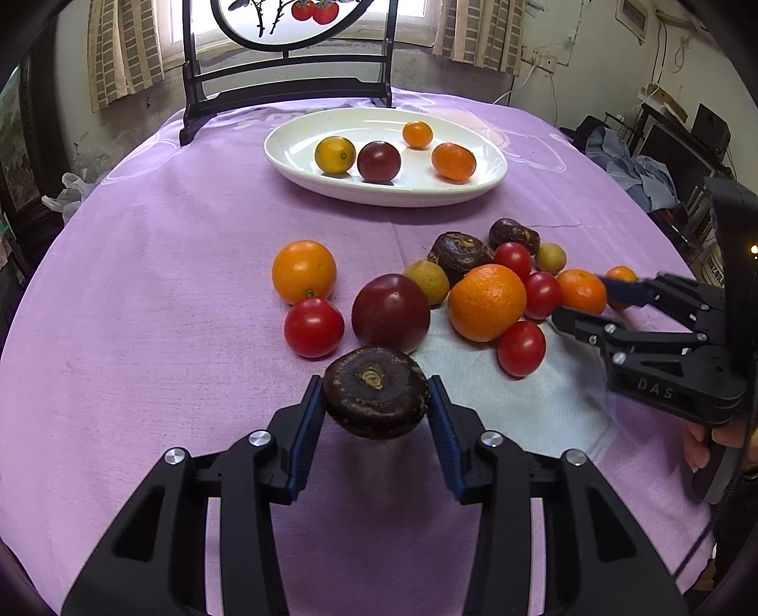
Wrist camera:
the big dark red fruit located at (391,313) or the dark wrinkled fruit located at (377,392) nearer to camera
The dark wrinkled fruit
